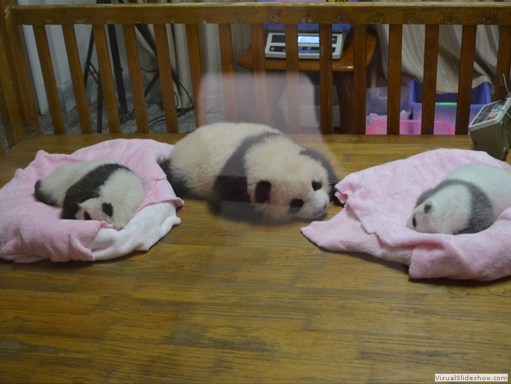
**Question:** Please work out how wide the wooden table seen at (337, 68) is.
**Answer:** Measured across, the wooden table seen at (337, 68) comes to 0.49 m.

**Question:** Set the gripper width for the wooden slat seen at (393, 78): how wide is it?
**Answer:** The wooden slat seen at (393, 78) has a width of 0.04 m.

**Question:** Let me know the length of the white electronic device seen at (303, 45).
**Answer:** The maximum extent of the white electronic device seen at (303, 45) is roughly 0.29 m.

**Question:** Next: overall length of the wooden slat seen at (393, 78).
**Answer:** End to end, the wooden slat seen at (393, 78) spans about 0.40 m.

